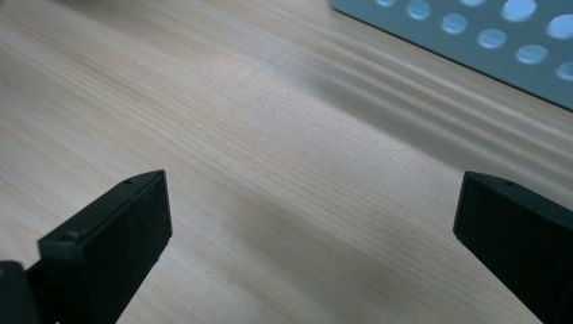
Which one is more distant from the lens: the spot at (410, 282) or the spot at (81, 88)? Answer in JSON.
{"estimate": "spot at (81, 88)"}
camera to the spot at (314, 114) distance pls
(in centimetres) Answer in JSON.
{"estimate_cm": 13.7}
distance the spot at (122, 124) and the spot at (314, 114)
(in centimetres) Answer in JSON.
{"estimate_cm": 9.5}
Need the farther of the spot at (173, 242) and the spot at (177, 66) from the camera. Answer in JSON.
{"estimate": "spot at (177, 66)"}
